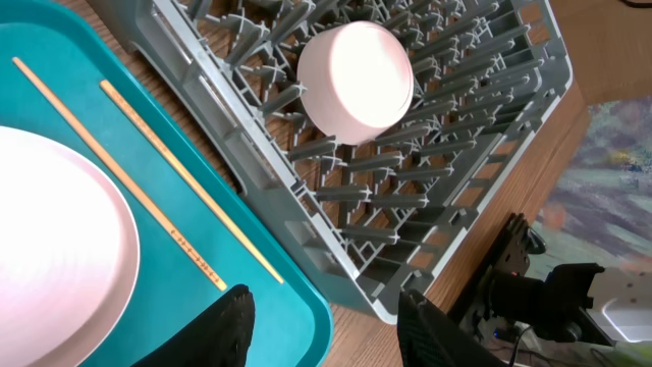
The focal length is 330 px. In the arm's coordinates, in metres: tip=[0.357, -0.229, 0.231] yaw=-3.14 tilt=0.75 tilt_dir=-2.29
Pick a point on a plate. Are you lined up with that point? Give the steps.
Plate: pixel (68, 238)
Where the gripper would land, going straight down: (189, 238)
Offset right in the picture ≈ -0.086 m
Offset up in the picture ≈ 0.003 m
Picture right, in the arm's axes = (cos(yaw), sin(yaw)) = (cos(-3.14), sin(-3.14)) = (-1.000, -0.002)
Picture up, in the arm's axes = (-sin(yaw), cos(yaw)) = (0.002, -1.000)
Move = offset right × picture right + offset up × picture up = -0.086 × (-1.000, -0.002) + 0.003 × (0.002, -1.000) = (0.086, -0.003) m
New position = tip + move = (0.357, -0.229) + (0.086, -0.003) = (0.443, -0.232) m
Distance to move = √(0.086² + (-0.003)²) = 0.086 m
Lined up (within 0.02 m)? 0.086 ≥ 0.02, so no
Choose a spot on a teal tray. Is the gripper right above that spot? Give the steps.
Teal tray: pixel (48, 37)
Where the gripper would land, going straight down: (189, 238)
Offset right in the picture ≈ -0.107 m
Offset up in the picture ≈ 0.155 m
Picture right, in the arm's axes = (cos(yaw), sin(yaw)) = (cos(-3.14), sin(-3.14)) = (-1.000, -0.002)
Picture up, in the arm's axes = (-sin(yaw), cos(yaw)) = (0.002, -1.000)
Move = offset right × picture right + offset up × picture up = -0.107 × (-1.000, -0.002) + 0.155 × (0.002, -1.000) = (0.107, -0.155) m
New position = tip + move = (0.357, -0.229) + (0.107, -0.155) = (0.464, -0.384) m
Distance to move = √(0.107² + (-0.155)²) = 0.188 m
Lined up (within 0.02 m)? 0.188 ≥ 0.02, so no
